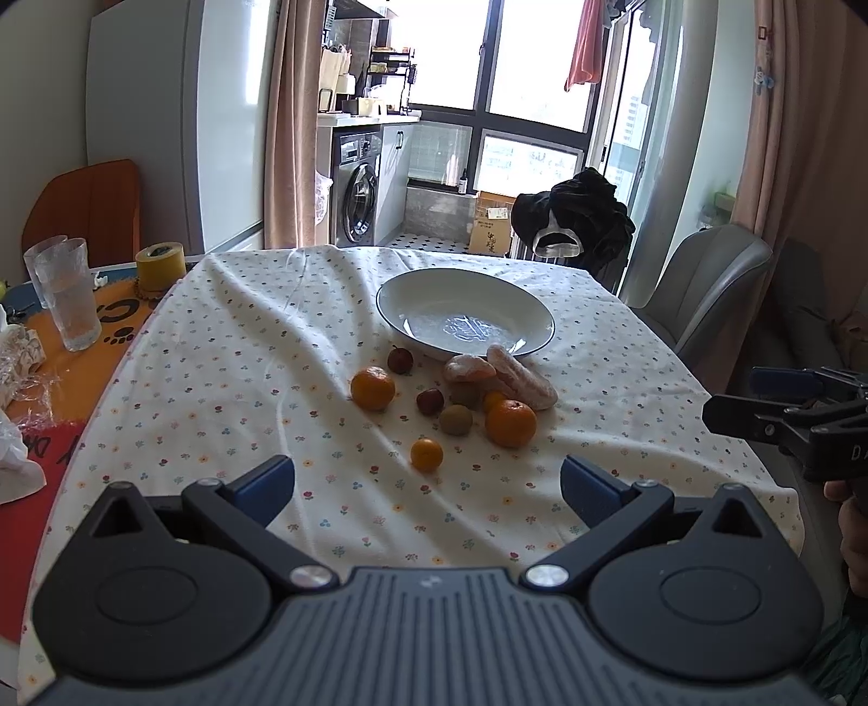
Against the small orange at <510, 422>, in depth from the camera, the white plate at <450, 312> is farther.
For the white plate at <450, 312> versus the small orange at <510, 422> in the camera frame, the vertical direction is up.
